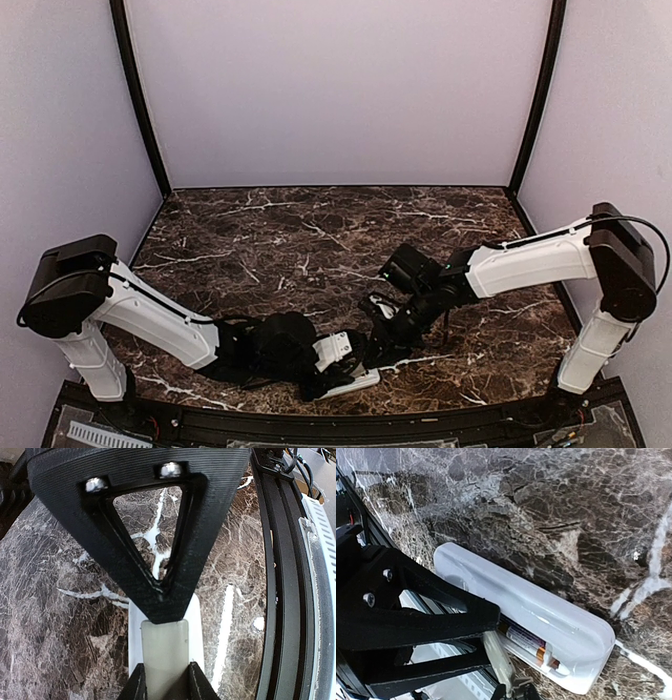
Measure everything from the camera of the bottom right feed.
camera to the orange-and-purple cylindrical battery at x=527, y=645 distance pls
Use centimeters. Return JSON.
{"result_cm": 12.0}

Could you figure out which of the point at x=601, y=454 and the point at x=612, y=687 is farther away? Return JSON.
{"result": "point at x=612, y=687"}

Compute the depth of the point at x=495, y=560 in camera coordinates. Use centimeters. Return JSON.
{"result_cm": 14.1}

